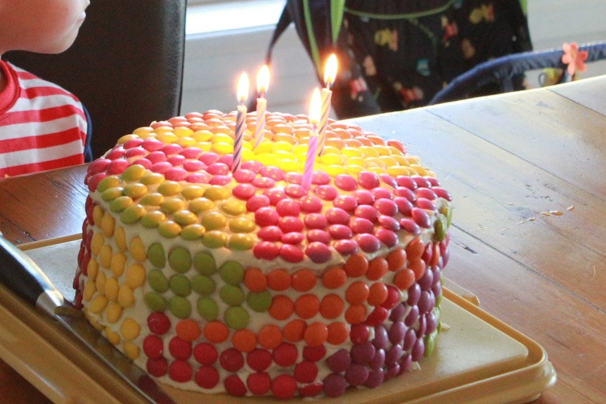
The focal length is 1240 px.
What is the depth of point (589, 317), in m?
0.884
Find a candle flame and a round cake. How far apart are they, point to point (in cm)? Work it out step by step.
Candle flame: at (315, 107), depth ≈ 80.8 cm
Round cake: at (262, 256), depth ≈ 73.2 cm
Gap in the image plane ≈ 10.0 cm
Depth gap = 80.8 - 73.2 = 7.6 cm
Straight-line distance = sqrt(gap in the image plane^2 + depth gap^2) = sqrt(10.0^2 + 7.6^2) = 12.6 cm
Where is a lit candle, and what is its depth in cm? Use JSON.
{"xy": [312, 139], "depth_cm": 79.0}
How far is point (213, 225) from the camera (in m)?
0.742
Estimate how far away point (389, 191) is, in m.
0.797
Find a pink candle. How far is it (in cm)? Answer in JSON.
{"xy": [327, 99], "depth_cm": 80.2}
